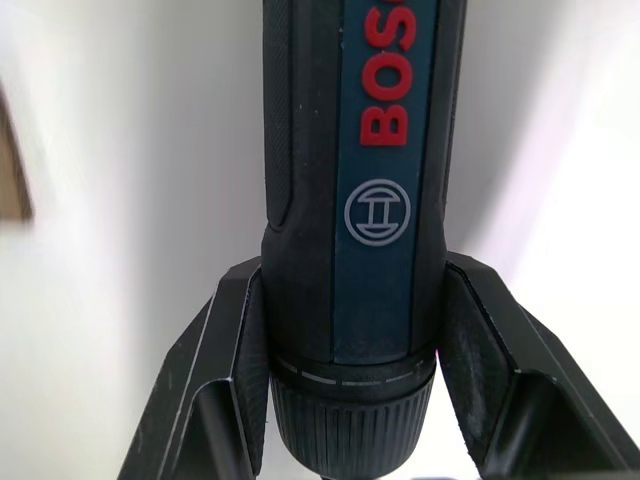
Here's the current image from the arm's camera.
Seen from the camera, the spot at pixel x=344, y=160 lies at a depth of 63 mm.
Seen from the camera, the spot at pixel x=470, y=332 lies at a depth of 71 mm.
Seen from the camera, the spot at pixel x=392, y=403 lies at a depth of 78 mm.
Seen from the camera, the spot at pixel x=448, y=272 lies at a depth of 81 mm.
